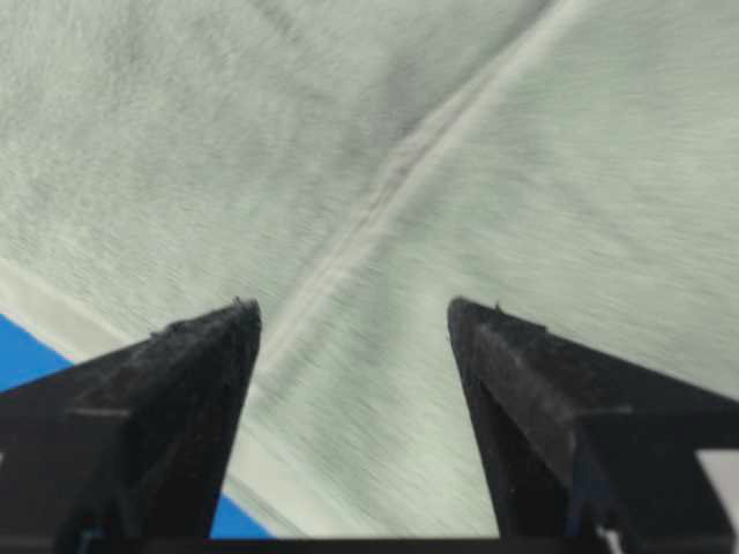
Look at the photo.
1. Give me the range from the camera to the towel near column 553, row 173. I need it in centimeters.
Close to 31.5 centimeters.
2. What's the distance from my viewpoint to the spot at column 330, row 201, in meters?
0.330 meters from the camera.
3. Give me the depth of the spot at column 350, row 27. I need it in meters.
Maybe 0.327 meters.
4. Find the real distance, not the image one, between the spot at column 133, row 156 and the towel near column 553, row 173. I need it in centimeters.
Straight line: 18.2 centimeters.
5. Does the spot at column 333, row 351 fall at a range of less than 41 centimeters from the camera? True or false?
true
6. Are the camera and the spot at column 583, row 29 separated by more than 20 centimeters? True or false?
true
